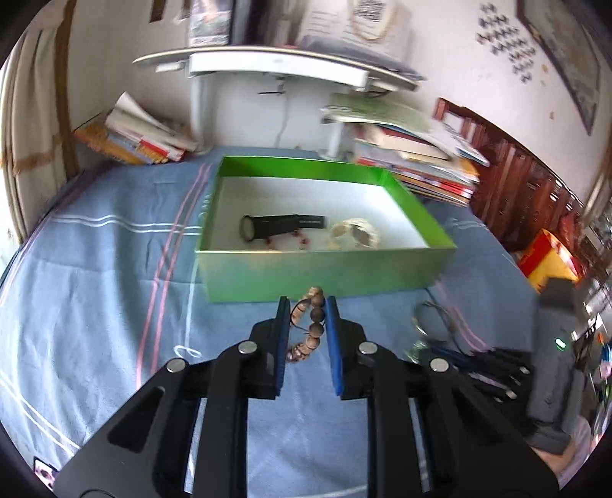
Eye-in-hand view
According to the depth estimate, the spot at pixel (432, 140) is 33.1 centimetres from the camera.
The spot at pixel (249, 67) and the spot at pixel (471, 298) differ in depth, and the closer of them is the spot at pixel (249, 67).
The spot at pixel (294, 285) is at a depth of 21.8 centimetres.
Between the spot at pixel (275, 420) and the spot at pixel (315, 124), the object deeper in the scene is the spot at pixel (315, 124).
